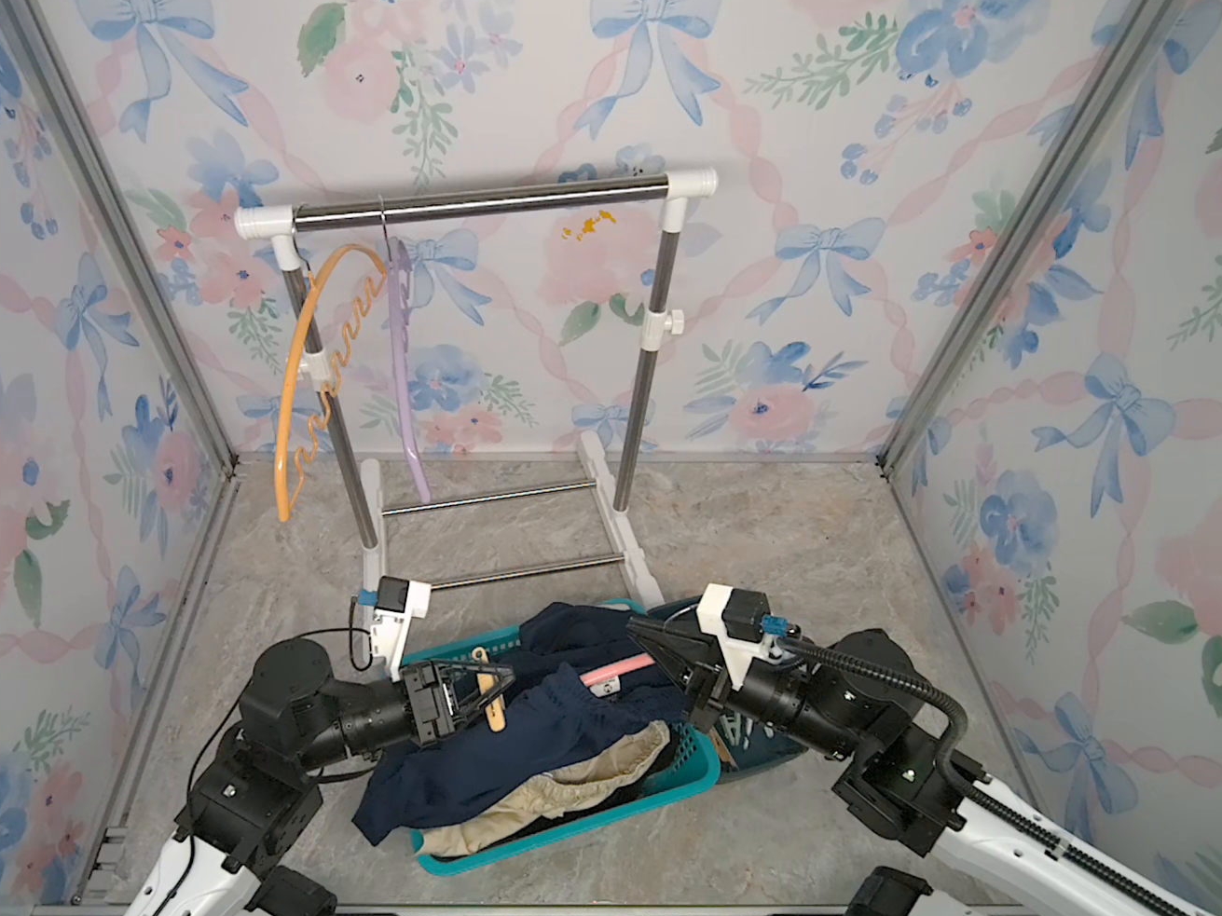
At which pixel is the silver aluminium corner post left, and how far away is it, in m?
(151, 278), 0.978 m
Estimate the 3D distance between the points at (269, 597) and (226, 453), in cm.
33.7
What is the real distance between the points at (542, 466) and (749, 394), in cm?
37.2
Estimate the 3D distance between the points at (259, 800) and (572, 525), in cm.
71.7
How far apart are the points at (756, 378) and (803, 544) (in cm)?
28.3
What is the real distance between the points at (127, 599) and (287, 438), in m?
0.488
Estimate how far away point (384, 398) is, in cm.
117.8
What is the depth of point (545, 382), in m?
1.154
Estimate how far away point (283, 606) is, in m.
1.045
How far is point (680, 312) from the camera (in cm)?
82.1
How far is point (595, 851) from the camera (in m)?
0.829
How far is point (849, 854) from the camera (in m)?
0.826
